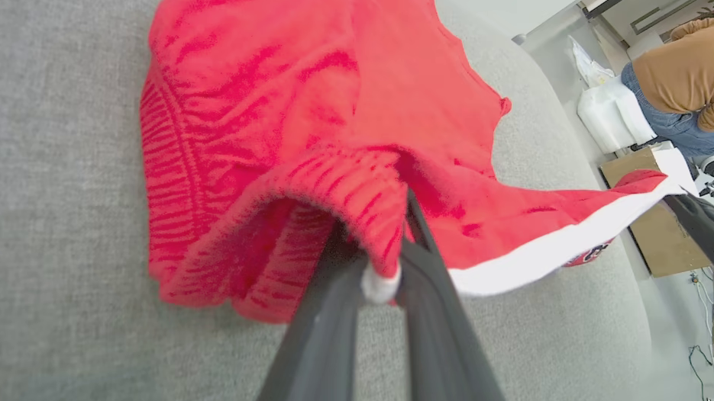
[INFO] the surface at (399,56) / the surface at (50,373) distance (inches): 10.0
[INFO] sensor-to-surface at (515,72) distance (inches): 17.4
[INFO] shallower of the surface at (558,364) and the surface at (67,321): surface at (67,321)
